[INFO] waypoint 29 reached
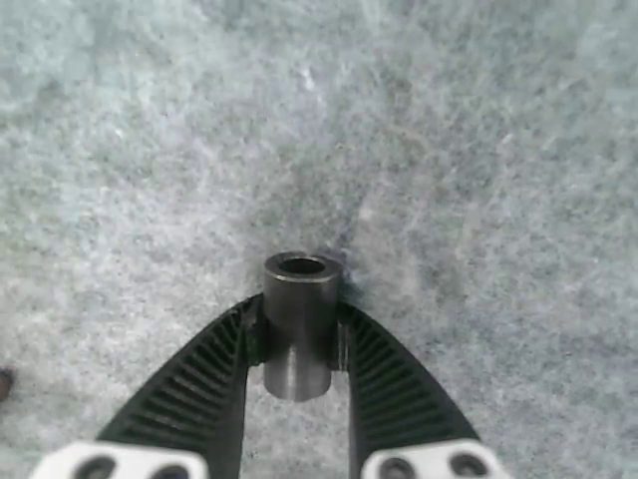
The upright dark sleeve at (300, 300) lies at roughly 0.106 m from the camera.
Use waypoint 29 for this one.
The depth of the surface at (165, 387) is 0.090 m.
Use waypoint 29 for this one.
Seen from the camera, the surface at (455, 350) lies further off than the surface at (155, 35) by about 0.023 m.
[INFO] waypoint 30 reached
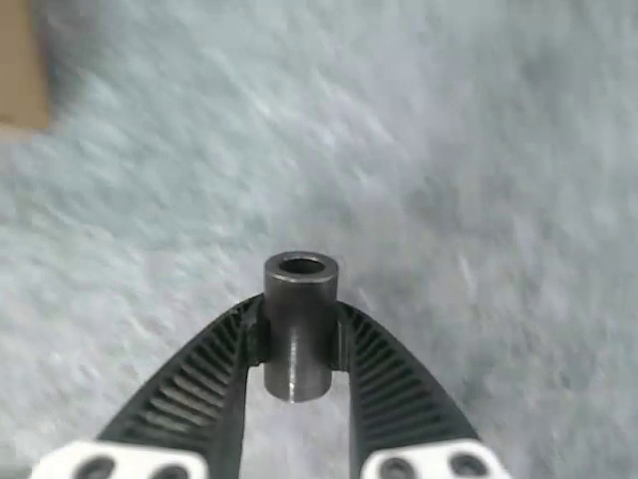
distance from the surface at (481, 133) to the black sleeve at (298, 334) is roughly 0.117 m
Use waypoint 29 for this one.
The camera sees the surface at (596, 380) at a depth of 0.130 m.
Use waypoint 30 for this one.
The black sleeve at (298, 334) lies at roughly 0.113 m from the camera.
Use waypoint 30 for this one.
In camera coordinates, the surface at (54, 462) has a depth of 0.070 m.
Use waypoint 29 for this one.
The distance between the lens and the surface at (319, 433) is 0.139 m.
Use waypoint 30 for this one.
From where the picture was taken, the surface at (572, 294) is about 0.185 m away.
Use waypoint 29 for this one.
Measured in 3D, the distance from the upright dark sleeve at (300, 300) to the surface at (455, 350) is 0.052 m.
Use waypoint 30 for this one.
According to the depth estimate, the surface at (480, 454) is 0.074 m from the camera.
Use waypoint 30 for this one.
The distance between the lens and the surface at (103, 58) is 0.171 m.
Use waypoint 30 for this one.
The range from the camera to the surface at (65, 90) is 0.172 m.
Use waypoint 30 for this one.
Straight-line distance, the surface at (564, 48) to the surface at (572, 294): 0.098 m.
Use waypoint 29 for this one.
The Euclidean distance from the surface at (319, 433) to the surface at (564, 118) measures 0.111 m.
